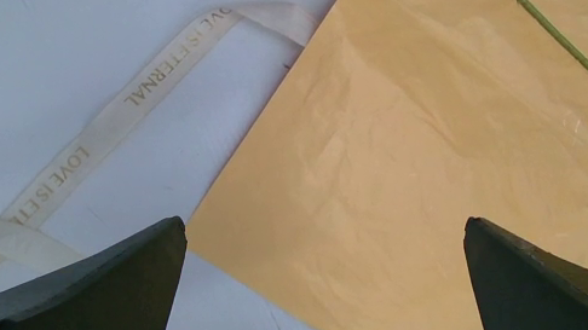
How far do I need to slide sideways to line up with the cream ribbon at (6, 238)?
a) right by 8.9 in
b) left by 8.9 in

b) left by 8.9 in

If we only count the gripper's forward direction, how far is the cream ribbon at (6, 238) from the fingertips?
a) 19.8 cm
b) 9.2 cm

b) 9.2 cm

